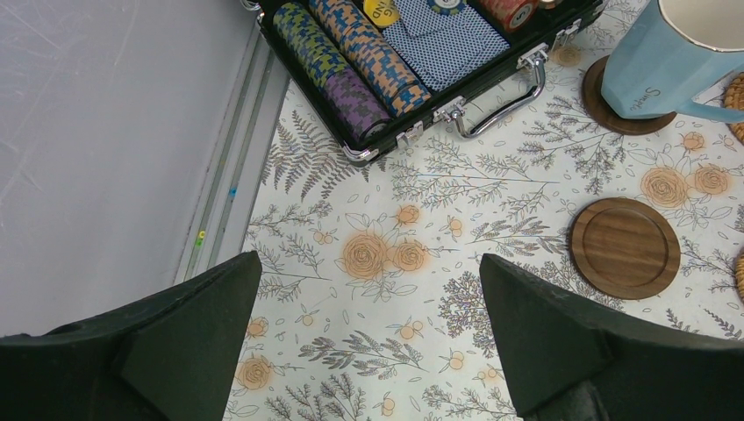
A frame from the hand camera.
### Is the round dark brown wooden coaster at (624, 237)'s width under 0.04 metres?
No.

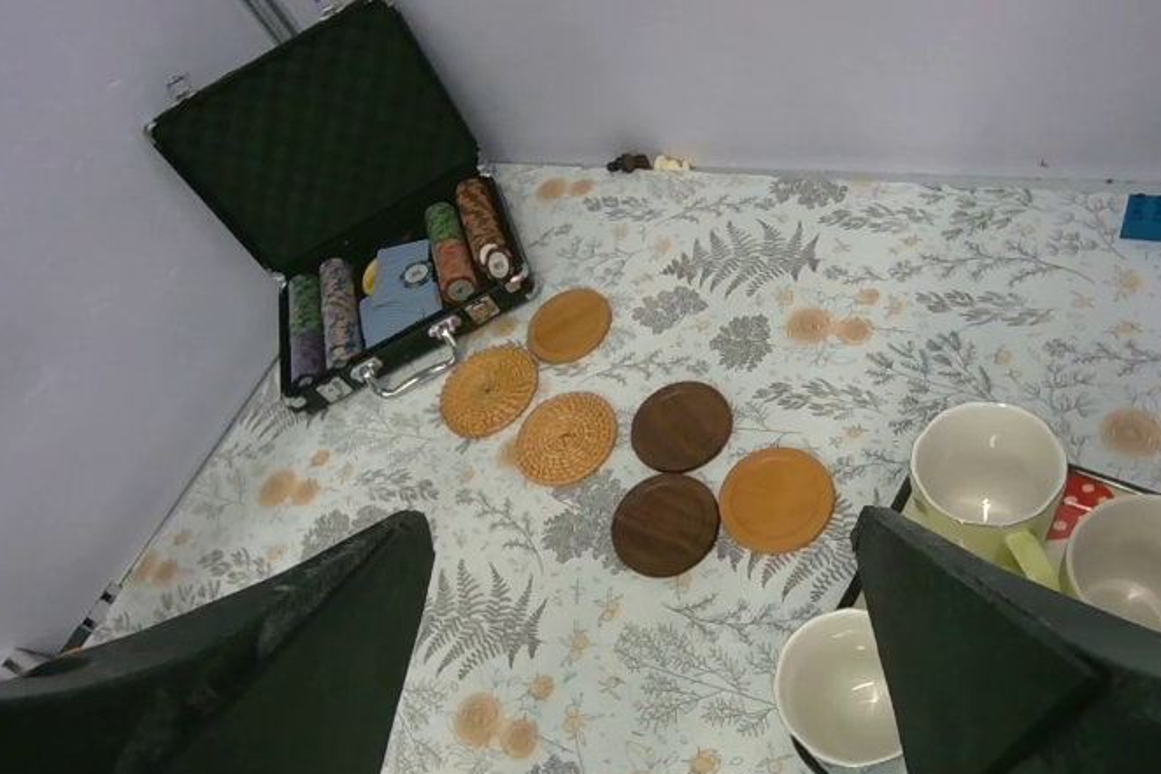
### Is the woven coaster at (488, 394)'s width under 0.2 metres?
Yes.

